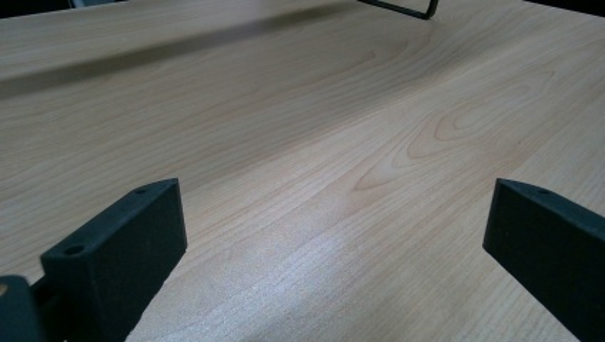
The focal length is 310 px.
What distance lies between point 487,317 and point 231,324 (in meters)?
0.127

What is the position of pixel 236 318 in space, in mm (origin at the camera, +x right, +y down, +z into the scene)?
(-33, 73, 153)

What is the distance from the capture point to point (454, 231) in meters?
0.196

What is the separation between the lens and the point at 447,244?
18.8 centimetres

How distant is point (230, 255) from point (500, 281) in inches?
5.95

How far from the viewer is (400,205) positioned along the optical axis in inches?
8.39

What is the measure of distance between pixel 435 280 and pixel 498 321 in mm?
33

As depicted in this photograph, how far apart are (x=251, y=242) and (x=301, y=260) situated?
0.033 metres

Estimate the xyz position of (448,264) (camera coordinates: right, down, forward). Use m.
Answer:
(0.084, 0.053, 0.177)

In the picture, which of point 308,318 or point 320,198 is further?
point 320,198

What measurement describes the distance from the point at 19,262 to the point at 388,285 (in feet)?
0.692

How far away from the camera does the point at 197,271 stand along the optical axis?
17.4 cm

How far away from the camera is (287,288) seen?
0.165 metres

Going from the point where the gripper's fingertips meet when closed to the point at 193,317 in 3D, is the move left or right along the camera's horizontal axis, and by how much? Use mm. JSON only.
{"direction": "left", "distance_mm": 64}

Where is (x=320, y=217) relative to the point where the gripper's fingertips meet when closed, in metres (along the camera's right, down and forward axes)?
(0.002, 0.023, 0.091)

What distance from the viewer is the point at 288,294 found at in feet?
0.535

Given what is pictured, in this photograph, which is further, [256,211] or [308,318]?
[256,211]

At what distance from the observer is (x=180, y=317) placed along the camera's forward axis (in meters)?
0.154

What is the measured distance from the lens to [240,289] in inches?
6.49

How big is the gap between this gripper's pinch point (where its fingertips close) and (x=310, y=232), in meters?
0.087

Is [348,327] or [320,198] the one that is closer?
[348,327]

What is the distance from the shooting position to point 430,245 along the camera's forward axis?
0.615 ft

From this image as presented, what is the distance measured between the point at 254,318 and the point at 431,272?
0.100 m

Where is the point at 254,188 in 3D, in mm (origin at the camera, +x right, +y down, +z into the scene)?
(-35, 13, 226)
